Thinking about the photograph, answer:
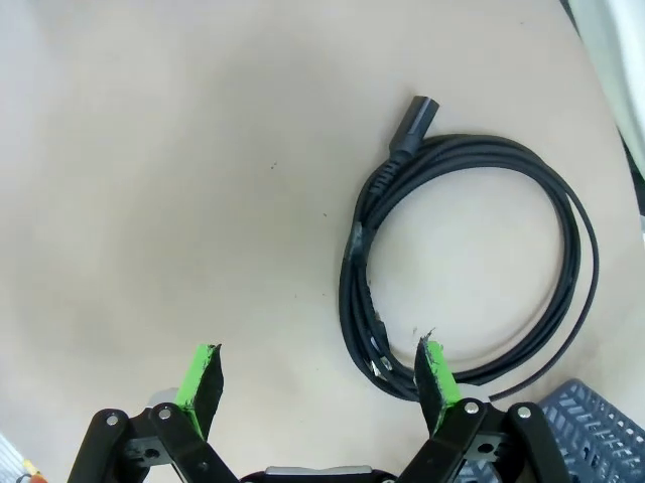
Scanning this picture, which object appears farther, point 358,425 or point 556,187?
point 358,425

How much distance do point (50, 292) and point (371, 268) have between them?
0.686 ft

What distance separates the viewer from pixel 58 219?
183 millimetres

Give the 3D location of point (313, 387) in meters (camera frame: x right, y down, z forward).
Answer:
(-0.006, 0.088, 0.221)

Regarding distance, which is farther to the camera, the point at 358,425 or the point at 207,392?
the point at 358,425

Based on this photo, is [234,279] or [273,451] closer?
[234,279]

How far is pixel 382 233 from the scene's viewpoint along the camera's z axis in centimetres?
19.8

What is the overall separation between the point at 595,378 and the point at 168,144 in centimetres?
37.2

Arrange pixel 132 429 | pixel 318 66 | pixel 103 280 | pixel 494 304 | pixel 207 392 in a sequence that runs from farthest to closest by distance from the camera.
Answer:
pixel 494 304, pixel 103 280, pixel 318 66, pixel 207 392, pixel 132 429

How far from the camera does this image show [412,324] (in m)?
0.214

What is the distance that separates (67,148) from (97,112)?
3.0 centimetres

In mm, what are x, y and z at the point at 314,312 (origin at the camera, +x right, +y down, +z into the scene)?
(-4, 36, 207)

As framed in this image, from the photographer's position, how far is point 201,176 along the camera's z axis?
18.4cm

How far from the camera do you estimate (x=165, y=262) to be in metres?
0.195

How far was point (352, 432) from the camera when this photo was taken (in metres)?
0.233

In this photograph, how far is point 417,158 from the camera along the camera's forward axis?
0.183 meters

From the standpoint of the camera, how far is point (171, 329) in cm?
20.5

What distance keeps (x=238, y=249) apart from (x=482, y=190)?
14.3 cm

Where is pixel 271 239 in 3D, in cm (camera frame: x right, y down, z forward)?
(-2.8, -0.6, 19.5)

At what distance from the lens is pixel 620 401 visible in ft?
0.848

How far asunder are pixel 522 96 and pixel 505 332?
154 mm

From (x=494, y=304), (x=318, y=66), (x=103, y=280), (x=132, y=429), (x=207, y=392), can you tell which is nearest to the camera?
(x=132, y=429)

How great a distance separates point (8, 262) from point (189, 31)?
196 mm
